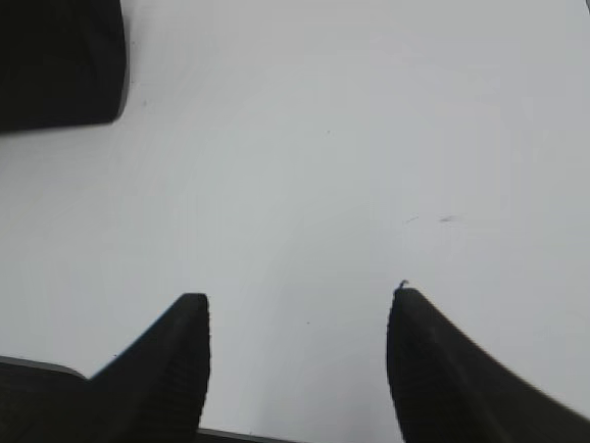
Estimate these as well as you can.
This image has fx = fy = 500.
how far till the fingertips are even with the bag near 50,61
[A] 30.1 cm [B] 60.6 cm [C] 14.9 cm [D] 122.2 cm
[A] 30.1 cm
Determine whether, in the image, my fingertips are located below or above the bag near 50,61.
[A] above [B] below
[B] below
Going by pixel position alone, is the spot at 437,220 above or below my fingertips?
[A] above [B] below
[A] above
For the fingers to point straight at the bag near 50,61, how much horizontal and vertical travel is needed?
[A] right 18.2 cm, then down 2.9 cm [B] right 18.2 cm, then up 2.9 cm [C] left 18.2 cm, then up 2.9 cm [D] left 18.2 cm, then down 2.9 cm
[C] left 18.2 cm, then up 2.9 cm
